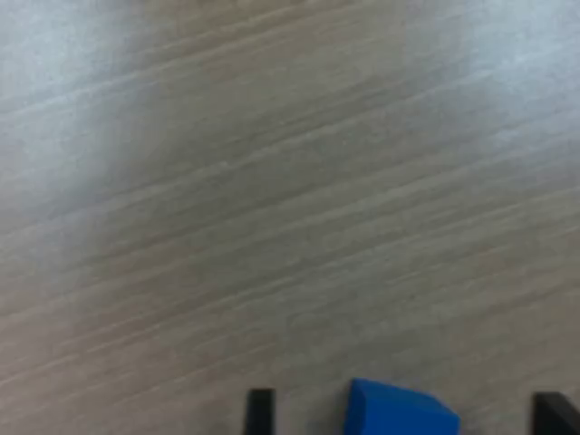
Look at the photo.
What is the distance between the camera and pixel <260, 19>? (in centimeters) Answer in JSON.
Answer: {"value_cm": 18}
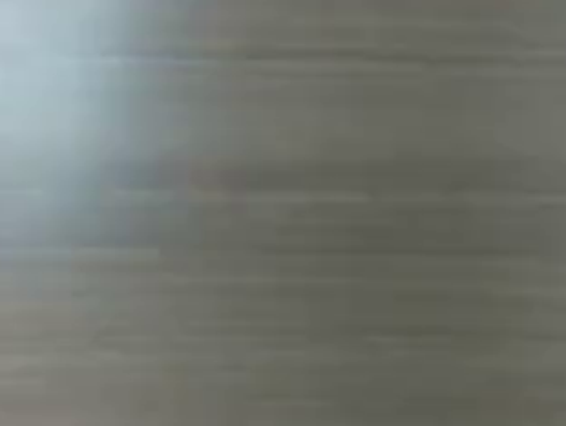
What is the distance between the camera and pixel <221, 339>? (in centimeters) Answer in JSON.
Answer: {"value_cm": 32}
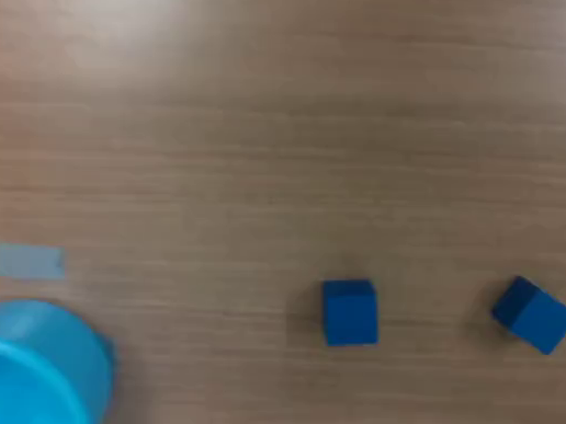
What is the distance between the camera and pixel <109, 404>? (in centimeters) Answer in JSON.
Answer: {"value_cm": 35}
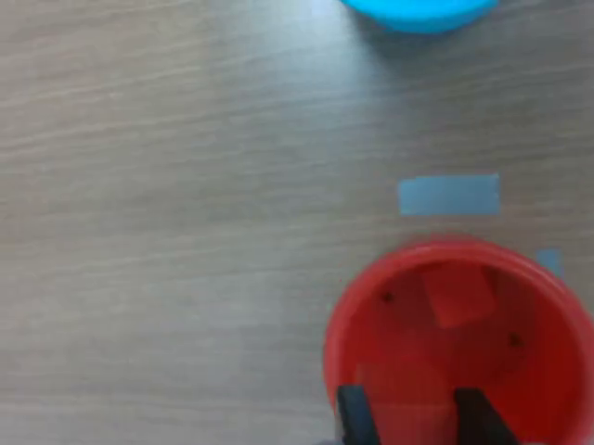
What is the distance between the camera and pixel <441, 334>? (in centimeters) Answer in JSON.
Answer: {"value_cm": 27}
